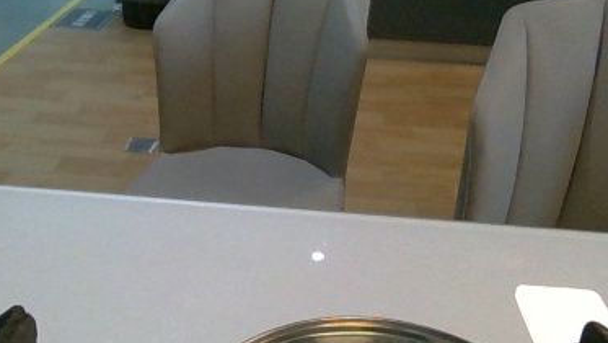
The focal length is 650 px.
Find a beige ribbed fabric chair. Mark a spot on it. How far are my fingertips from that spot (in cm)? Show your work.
Where the fingertips would meet: pixel (298, 337), depth ≈ 10.2 cm
Beige ribbed fabric chair: pixel (263, 61), depth ≈ 153.7 cm
Ahead = object depth − fingertip depth = 153.7 − 10.2 = 143.5 cm
Right of the fingertips ≈ 4.2 cm
Down from the fingertips ≈ -34.7 cm
Total distance = √(ahead² + right² + down²) = √(143.5² + 4.2² + (-34.7)²) = 147.7 cm
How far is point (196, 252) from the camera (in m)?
0.736
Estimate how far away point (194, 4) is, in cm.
146.4
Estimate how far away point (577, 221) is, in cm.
123.1
